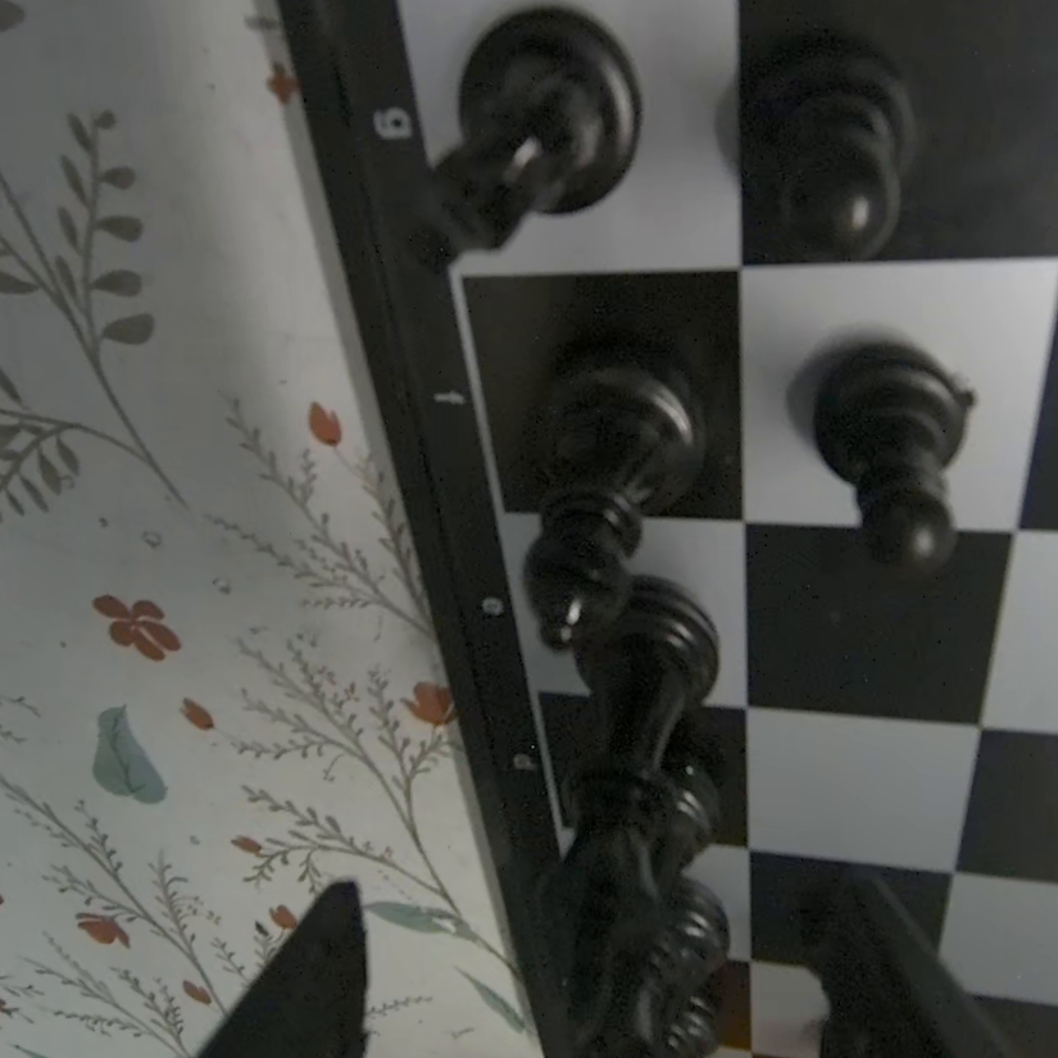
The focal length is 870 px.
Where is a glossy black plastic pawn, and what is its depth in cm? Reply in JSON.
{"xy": [889, 400], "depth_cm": 8.9}
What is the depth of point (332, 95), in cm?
9.1
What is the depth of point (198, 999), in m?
0.253
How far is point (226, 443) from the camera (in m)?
0.141
